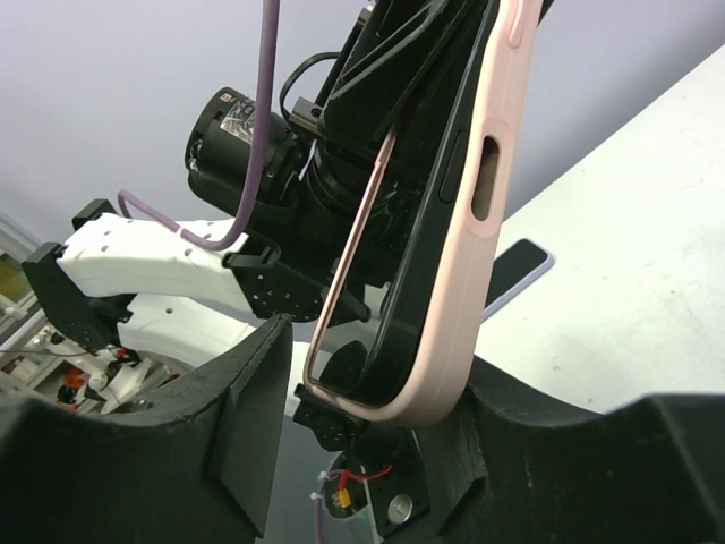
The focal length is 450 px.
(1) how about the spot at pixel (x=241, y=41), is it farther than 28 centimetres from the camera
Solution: Yes
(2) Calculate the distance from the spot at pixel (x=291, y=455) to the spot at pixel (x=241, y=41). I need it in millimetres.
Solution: As the crow flies, the spot at pixel (x=291, y=455) to the spot at pixel (x=241, y=41) is 573 millimetres.
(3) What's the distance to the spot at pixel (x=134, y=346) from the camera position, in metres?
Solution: The camera sees the spot at pixel (x=134, y=346) at a depth of 0.441 metres.
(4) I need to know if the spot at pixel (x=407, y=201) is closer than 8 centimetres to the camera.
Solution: No
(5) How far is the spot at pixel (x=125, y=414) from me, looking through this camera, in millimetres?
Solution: Relative to the camera, the spot at pixel (x=125, y=414) sits at a depth of 66 millimetres.
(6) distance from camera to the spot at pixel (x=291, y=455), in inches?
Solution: Along the camera's viewing axis, the spot at pixel (x=291, y=455) is 25.4 inches out.
